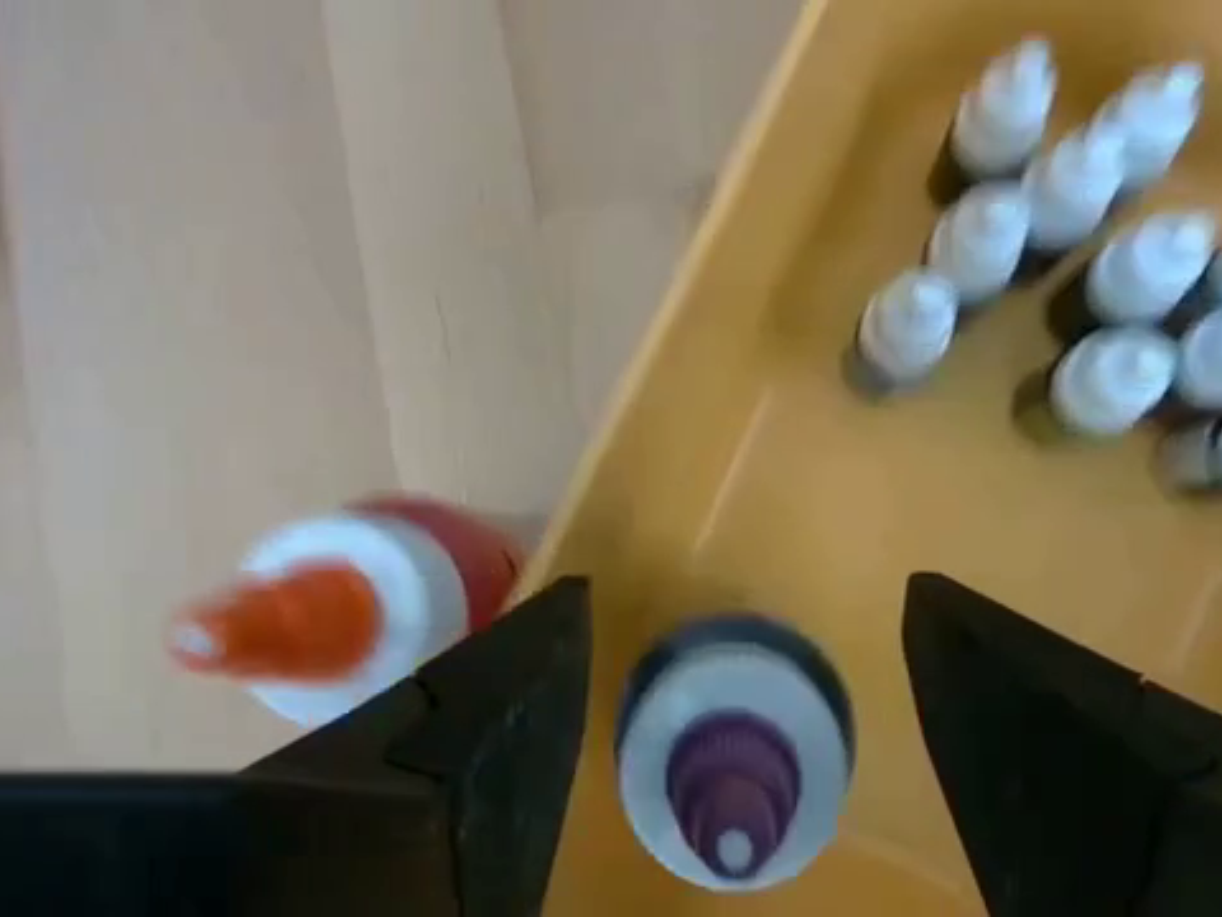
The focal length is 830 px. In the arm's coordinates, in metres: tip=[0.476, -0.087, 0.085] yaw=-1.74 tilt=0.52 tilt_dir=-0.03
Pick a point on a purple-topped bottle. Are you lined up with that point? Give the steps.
Purple-topped bottle: pixel (729, 752)
Going straight down, the gripper lands at: (758, 612)
Gap right in the image ≈ -0.003 m
Gap up in the image ≈ -0.016 m
Image right, in the arm's axes = (cos(yaw), sin(yaw)) = (cos(-1.74), sin(-1.74)) = (-0.168, -0.986)
Image up, in the arm's axes = (-sin(yaw), cos(yaw)) = (0.986, -0.168)
Move = gap right × image right + gap up × image up = -0.003 × (-0.168, -0.986) + (-0.016) × (0.986, -0.168) = (-0.015, 0.006) m
Goal = tip + move = (0.476, -0.087) + (-0.015, 0.006) = (0.461, -0.081) m
Length of the move = √((-0.015)² + 0.006²) = 0.016 m
Lined up (within 0.02 m)? 0.016 < 0.02, so yes
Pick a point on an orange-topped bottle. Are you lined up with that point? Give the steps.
Orange-topped bottle: pixel (319, 612)
Going straight down, the gripper lands at: (758, 612)
Gap right in the image ≈ -0.053 m
Gap up in the image ≈ 0.000 m
Image right, in the arm's axes = (cos(yaw), sin(yaw)) = (cos(-1.74), sin(-1.74)) = (-0.168, -0.986)
Image up, in the arm's axes = (-sin(yaw), cos(yaw)) = (0.986, -0.168)
Move = gap right × image right + gap up × image up = -0.053 × (-0.168, -0.986) + 0.000 × (0.986, -0.168) = (0.009, 0.052) m
Goal = tip + move = (0.476, -0.087) + (0.009, 0.052) = (0.485, -0.035) m
Length of the move = √(0.009² + 0.052²) = 0.053 m
Lined up (within 0.02 m)? 0.053 ≥ 0.02, so no
